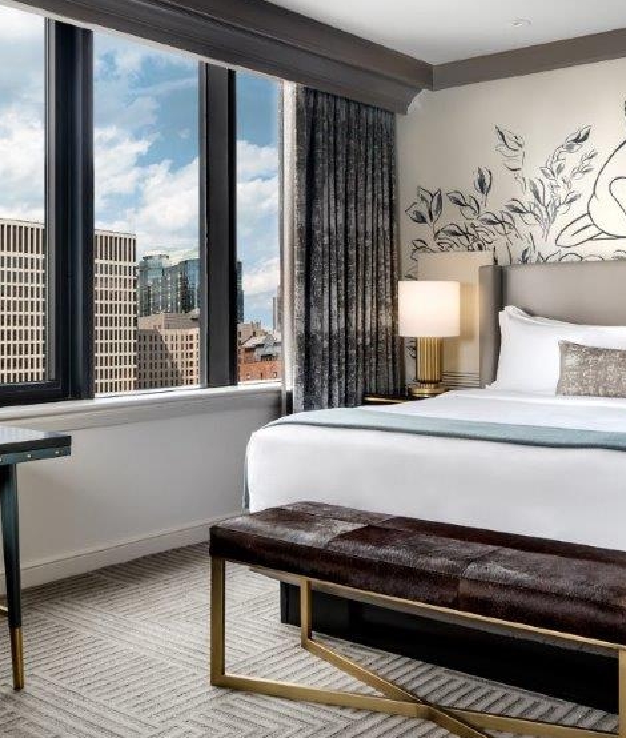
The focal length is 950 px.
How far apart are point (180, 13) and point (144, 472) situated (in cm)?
197

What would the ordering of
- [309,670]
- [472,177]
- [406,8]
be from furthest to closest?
[472,177] > [406,8] > [309,670]

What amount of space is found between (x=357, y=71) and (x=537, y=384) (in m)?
1.87

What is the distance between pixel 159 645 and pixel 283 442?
78cm

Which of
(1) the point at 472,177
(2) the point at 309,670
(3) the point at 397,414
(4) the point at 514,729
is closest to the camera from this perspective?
(4) the point at 514,729

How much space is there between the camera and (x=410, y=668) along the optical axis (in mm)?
2873

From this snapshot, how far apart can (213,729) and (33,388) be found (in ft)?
6.23

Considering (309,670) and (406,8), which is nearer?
(309,670)

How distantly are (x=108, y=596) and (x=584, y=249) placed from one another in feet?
9.67

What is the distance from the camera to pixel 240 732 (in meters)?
2.44

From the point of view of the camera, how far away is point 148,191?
4405mm

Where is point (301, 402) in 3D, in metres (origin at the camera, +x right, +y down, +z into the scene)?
(-0.06, 0.17, 4.79)

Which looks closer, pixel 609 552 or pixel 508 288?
pixel 609 552

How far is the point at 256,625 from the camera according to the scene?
3281 mm

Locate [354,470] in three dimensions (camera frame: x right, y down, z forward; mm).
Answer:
(134, 325, 3025)

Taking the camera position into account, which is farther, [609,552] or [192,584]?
[192,584]

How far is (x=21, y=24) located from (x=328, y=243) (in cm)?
181

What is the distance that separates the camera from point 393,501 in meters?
2.93

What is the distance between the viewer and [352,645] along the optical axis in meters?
3.05

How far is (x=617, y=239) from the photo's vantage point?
4.81 m

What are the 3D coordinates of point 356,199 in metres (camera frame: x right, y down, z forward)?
(0.23, -0.91, 5.12)

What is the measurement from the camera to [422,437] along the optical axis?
2.97 metres

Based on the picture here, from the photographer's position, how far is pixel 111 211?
424 centimetres
